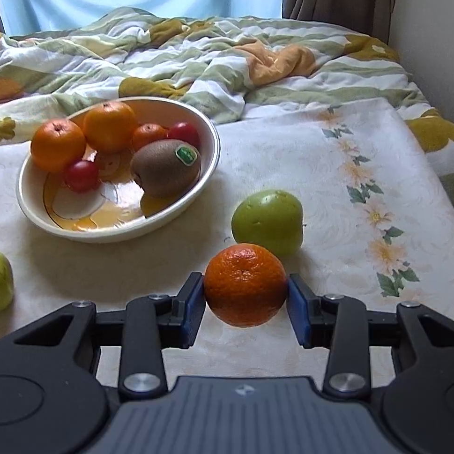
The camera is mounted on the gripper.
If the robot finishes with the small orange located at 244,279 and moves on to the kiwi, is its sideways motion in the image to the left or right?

Left

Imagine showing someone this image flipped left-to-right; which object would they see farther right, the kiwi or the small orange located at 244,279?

The kiwi

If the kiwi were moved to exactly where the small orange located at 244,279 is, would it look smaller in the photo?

No

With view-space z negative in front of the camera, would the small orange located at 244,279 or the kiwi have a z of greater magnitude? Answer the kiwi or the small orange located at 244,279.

The kiwi

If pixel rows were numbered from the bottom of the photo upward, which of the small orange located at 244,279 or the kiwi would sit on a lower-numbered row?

The small orange

